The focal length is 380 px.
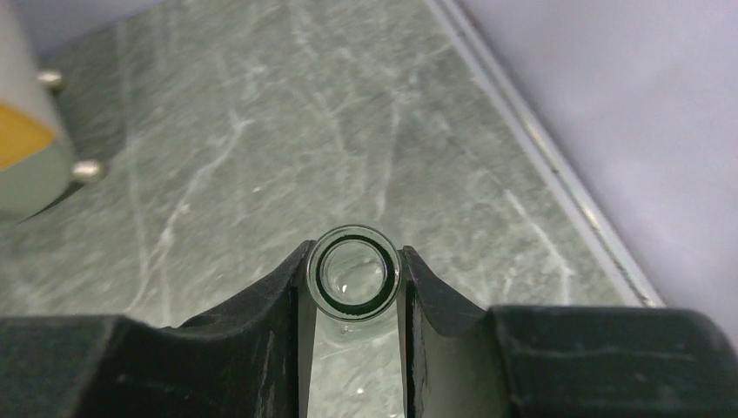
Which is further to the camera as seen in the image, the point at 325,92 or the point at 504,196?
the point at 325,92

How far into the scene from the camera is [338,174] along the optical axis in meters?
0.392

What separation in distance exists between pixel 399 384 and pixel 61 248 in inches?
14.52

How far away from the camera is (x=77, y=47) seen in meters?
0.440

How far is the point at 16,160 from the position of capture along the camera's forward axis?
0.304 meters

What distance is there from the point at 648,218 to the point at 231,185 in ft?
1.352

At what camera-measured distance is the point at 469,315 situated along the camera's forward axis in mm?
77

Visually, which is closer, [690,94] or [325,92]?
[690,94]

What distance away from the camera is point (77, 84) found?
0.429m

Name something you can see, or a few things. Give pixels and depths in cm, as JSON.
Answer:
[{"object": "wine bottle", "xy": [352, 273], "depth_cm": 12.0}]

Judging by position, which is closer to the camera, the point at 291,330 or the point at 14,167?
the point at 291,330

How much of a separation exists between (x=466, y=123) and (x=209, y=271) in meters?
0.303

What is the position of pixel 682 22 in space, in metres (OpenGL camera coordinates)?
(0.197, 0.119, -0.240)

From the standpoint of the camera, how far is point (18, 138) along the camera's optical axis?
28.8cm

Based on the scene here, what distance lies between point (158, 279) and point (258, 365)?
365 millimetres

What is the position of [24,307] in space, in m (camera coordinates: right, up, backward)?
(-0.351, -0.101, -0.374)

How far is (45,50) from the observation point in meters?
0.439

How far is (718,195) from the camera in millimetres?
278
